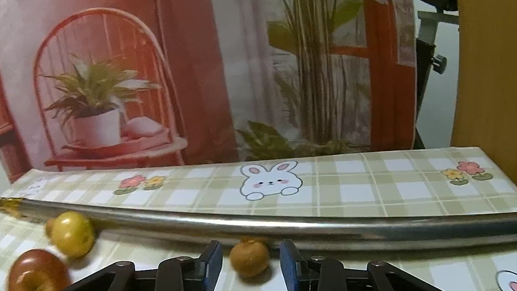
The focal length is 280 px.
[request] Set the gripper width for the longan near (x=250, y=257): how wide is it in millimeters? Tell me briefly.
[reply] 30 mm or so.
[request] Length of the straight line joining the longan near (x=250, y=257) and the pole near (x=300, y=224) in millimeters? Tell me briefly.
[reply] Estimated: 48 mm.
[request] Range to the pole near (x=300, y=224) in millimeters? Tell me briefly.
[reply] That's 214 mm.
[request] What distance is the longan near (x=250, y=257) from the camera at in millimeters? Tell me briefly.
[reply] That's 201 mm.
